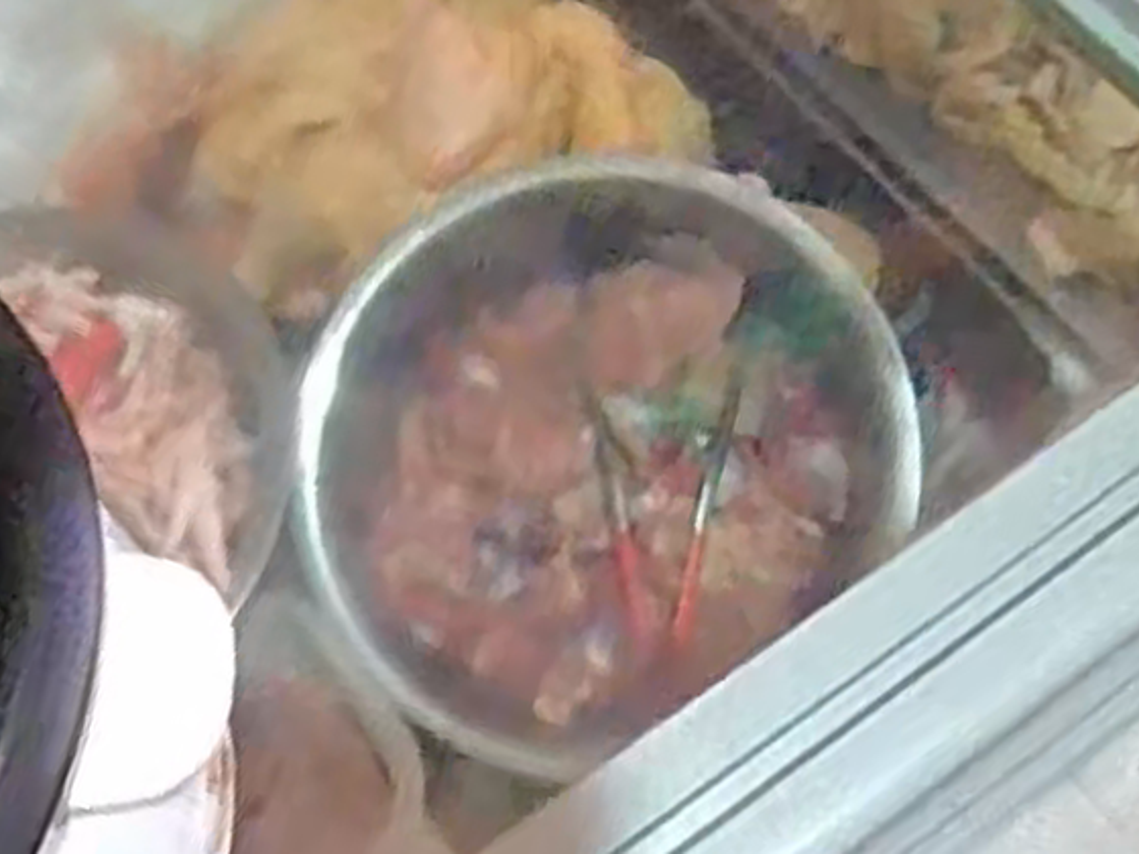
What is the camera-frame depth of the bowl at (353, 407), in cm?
90.3
